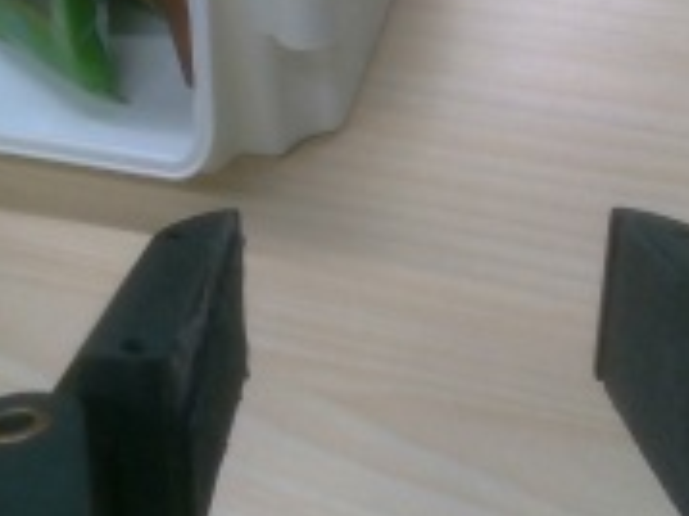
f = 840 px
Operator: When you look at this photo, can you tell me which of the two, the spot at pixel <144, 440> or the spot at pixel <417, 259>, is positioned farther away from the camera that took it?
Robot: spot at pixel <417, 259>
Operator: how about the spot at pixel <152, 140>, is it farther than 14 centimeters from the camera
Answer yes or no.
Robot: yes
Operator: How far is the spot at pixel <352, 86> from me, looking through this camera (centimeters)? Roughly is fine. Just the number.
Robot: 26
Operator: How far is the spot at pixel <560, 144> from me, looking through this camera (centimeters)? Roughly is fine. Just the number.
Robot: 26
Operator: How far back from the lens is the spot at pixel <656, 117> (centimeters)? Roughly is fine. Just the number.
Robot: 27
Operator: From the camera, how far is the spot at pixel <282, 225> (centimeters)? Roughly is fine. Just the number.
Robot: 25
